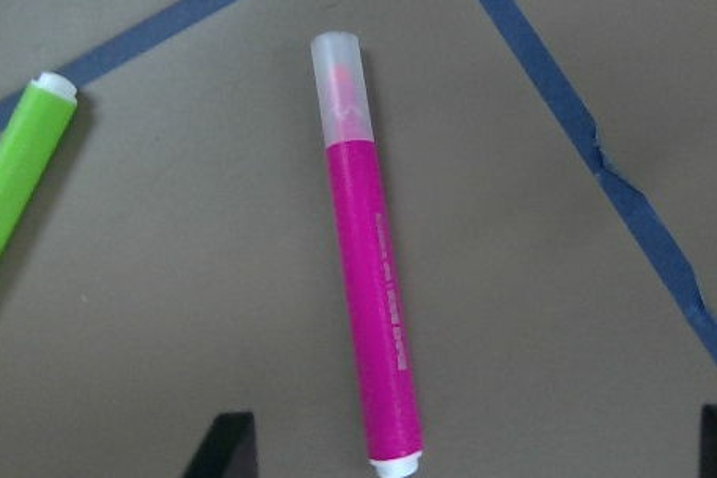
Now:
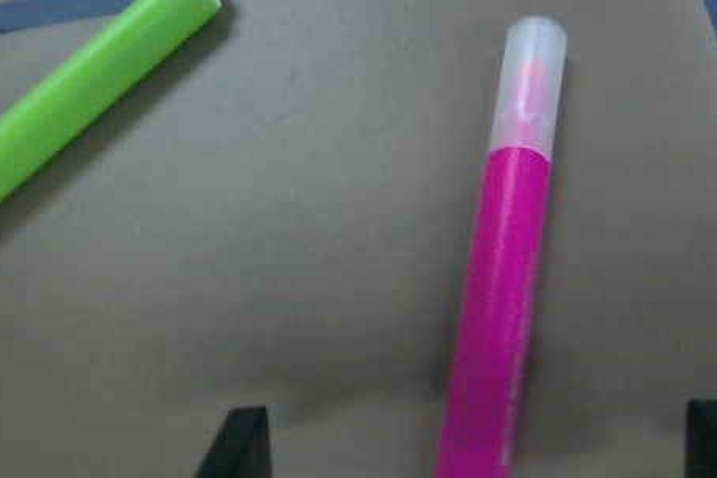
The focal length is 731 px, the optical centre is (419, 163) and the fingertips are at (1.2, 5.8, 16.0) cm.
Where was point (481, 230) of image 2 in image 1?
[338, 214]
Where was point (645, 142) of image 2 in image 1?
[441, 97]
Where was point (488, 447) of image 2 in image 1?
[387, 361]
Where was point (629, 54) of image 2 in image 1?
[410, 30]
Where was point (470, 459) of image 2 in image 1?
[377, 374]
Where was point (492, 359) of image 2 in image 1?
[371, 303]
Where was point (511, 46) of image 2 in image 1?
[317, 59]
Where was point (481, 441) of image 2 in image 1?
[381, 359]
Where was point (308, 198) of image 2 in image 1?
[204, 230]
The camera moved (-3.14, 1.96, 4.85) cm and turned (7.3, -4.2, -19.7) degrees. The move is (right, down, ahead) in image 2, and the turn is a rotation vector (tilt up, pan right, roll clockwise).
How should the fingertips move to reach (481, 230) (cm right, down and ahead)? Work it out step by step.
Same point in image 1: (338, 214)
Lens distortion: small
With the camera's turn undone = (338, 214) rotated by (-7.3, 4.2, 19.7) degrees = (362, 285)
Parallax in x = 362 - 481 = -119 px
Pixels from centre = 362 - 419 = -57 px
Depth = (focal length * move right - pixels from centre * move ahead) / parallax = (731 * (-3.14) - (-57) * 4.85) / (-119) = (-2295.34 - (-276.45)) / (-119) = -2018.89 / (-119) = 17.0 cm
Right of the camera = (x - centre x) * depth / focal length = (481 - 419) * 17.0 / 731 = 1.4 cm
Down from the camera = (y - centre y) * depth / focal length = (230 - 163) * 17.0 / 731 = 1.6 cm
From the fingertips = (right, down, depth) - fingertips = (1.4, 1.6, 17.0) - (1.2, 5.8, 16.0) = (0.2, -4.2, 1.0) cm
Would closing now pinch that exact spot? no
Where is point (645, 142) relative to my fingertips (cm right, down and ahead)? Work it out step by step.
Same point in image 1: (441, 97)
Lens distortion: small
With the camera's turn undone = (441, 97) rotated by (-7.3, 4.2, 19.7) degrees = (499, 209)
Parallax in x = 499 - 645 = -146 px
Pixels from centre = 499 - 419 = 80 px
Depth = (focal length * move right - pixels from centre * move ahead) / parallax = (731 * (-3.14) - 80 * 4.85) / (-146) = (-2295.34 - 388) / (-146) = -2683.34 / (-146) = 18.4 cm
Right of the camera = (x - centre x) * depth / focal length = (645 - 419) * 18.4 / 731 = 5.7 cm
Down from the camera = (y - centre y) * depth / focal length = (142 - 163) * 18.4 / 731 = -0.5 cm
From the fingertips = (right, down, depth) - fingertips = (5.7, -0.5, 18.4) - (1.2, 5.8, 16.0) = (4.5, -6.3, 2.4) cm
Would closing now pinch that exact spot? no
